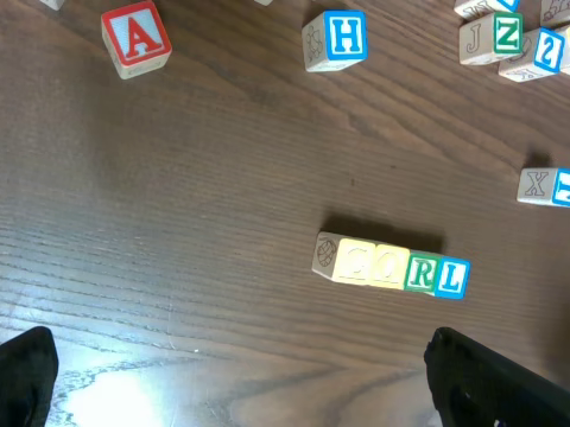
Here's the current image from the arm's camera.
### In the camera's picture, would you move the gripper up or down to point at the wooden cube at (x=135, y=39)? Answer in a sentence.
For the jaws to point directly at the wooden cube at (x=135, y=39), the camera frame direction is up.

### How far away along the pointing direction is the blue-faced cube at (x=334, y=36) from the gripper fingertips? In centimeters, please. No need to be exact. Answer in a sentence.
The approach-axis offset between the TCP and the blue-faced cube at (x=334, y=36) is 19 cm.

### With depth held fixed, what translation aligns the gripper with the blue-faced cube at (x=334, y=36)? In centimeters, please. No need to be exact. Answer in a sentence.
Depth aside, aligning with the blue-faced cube at (x=334, y=36) needs a move of 6 cm right and 7 cm up.

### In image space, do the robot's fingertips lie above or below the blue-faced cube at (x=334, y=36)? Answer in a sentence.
In the photo, the robot's fingertips are below the blue-faced cube at (x=334, y=36).

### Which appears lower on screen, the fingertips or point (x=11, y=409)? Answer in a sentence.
Point (x=11, y=409) is lower in the 2D image.

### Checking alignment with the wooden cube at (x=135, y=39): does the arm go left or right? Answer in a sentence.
Aligning the TCP with the wooden cube at (x=135, y=39) requires a shift to the left.

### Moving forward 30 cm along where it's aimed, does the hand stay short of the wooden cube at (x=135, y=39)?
No

